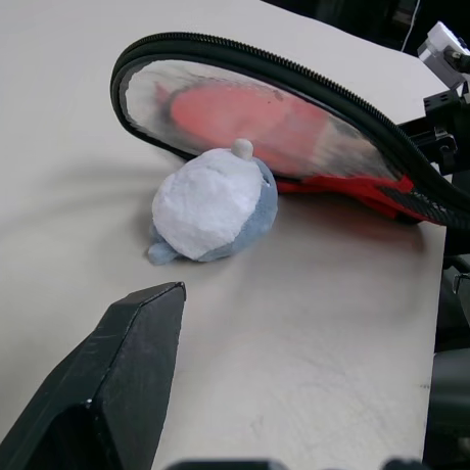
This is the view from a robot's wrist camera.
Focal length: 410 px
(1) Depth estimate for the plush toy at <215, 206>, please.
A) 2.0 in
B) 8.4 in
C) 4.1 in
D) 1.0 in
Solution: B) 8.4 in
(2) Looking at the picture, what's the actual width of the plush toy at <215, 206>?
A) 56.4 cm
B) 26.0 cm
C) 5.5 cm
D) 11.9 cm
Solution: C) 5.5 cm
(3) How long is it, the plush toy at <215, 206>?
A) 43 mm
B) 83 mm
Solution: B) 83 mm
